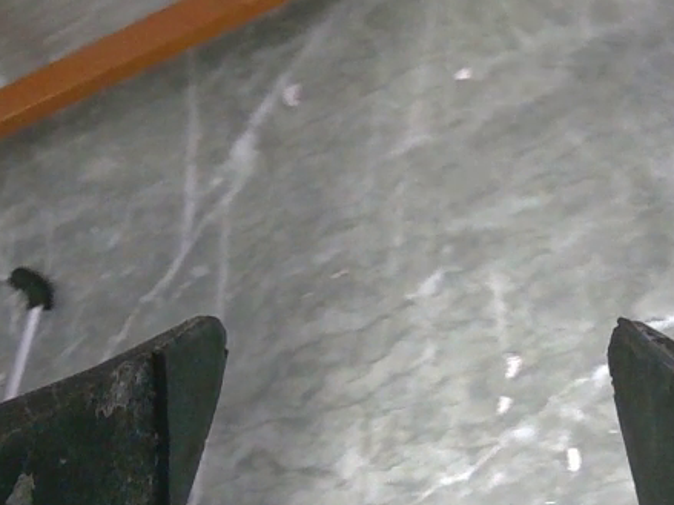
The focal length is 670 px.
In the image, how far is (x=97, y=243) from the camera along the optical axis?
330 millimetres

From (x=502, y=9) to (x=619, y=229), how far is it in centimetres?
9.9

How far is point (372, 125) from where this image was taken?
0.28m

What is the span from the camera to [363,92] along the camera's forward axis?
28.1cm

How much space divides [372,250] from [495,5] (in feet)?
0.36

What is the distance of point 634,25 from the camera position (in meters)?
0.24

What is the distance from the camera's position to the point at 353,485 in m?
0.27

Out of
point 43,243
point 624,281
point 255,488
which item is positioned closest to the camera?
point 624,281

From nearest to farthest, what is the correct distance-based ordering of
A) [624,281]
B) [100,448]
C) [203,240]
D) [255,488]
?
1. [100,448]
2. [624,281]
3. [255,488]
4. [203,240]

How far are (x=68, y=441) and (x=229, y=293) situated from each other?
0.20 meters

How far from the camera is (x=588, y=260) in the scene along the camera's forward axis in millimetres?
235

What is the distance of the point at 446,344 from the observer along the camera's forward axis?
0.837 feet

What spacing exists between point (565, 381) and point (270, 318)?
12.4 centimetres

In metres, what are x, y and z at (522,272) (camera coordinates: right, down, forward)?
(0.070, 0.008, 0.245)

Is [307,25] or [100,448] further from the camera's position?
[307,25]

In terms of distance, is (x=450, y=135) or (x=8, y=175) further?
(x=8, y=175)

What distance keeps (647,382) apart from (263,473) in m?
0.20

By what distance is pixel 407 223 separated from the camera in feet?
0.88

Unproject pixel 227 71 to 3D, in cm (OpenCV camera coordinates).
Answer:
(-4.7, -8.1, 30.9)

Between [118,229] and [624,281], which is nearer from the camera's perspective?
[624,281]

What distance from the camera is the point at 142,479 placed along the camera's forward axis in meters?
0.12

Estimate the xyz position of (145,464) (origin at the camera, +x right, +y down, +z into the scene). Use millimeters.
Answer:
(-31, 35, 117)

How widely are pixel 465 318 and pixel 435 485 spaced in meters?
0.07
